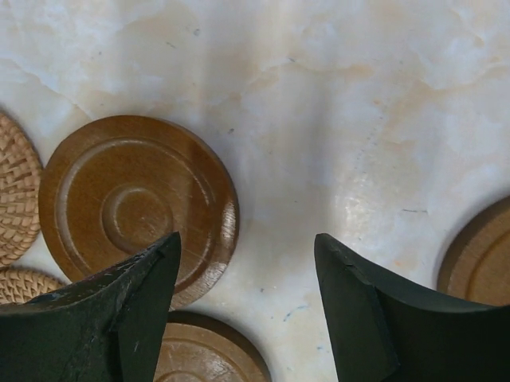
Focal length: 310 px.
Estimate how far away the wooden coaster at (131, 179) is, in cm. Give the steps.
Real size ≈ 11.0 cm
Edges: (41, 180), (238, 232)
Size in the image = √((238 − 41)² + (232 − 180)²) = 204 px
Depth = focal length × real size / size in the image = 310 × 11.0 / 204 = 16.7 cm
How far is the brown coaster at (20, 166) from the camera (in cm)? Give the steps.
Real size ≈ 7.4 cm
Edges: (20, 130), (20, 256)
Size in the image = 256 − 130 = 126 px
Depth = focal length × real size / size in the image = 310 × 7.4 / 126 = 18.2 cm
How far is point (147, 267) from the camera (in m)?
0.106
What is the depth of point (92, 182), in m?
0.166
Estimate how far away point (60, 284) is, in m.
0.186
